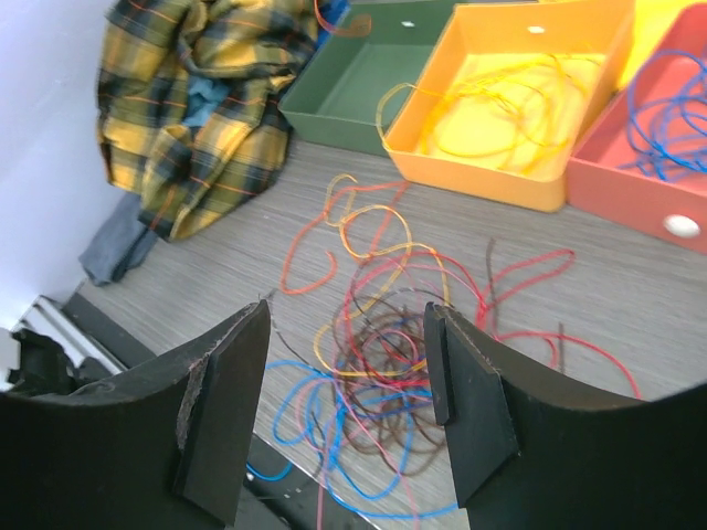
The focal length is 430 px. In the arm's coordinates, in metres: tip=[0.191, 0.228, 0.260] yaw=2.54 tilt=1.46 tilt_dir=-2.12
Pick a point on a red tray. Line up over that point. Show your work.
Red tray: pixel (644, 203)
Spot straight below the gripper: (484, 442)
Gap right in the image: about 0.156 m
Gap up in the image: about 0.153 m
Image right, in the arm's axes = (cos(yaw), sin(yaw)) = (cos(2.54), sin(2.54)) = (-0.824, 0.566)
Image up, in the arm's axes = (-sin(yaw), cos(yaw)) = (-0.566, -0.824)
Move = gap right * image right + gap up * image up = 0.156 * (-0.824, 0.566) + 0.153 * (-0.566, -0.824) = (-0.215, -0.038) m
New position = tip + move = (0.191, 0.228) + (-0.215, -0.038) = (-0.024, 0.190) m
Length of the move = sqrt((-0.215)^2 + (-0.038)^2) = 0.218 m
Already lined up (within 0.02 m)? 0.218 >= 0.02, so no
